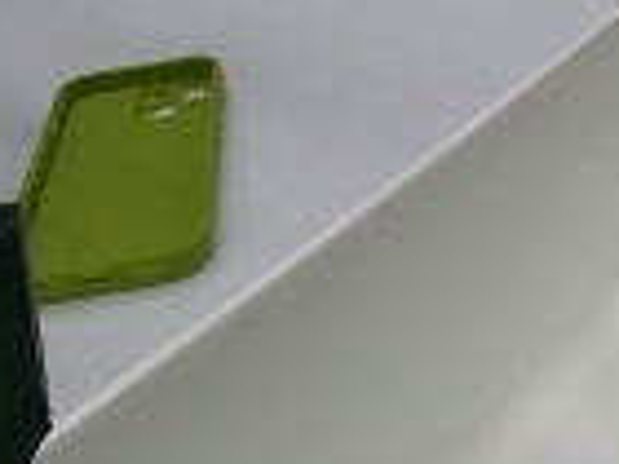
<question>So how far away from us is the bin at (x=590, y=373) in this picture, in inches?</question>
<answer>about 10.4 in</answer>
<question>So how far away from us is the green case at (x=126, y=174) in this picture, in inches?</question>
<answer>about 15.6 in</answer>
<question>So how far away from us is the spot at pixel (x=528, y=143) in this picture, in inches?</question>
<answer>about 8.8 in</answer>
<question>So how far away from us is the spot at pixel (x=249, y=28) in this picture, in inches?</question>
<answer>about 19.7 in</answer>
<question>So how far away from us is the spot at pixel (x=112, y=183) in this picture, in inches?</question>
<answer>about 15.5 in</answer>
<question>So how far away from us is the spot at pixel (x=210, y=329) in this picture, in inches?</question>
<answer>about 6.7 in</answer>
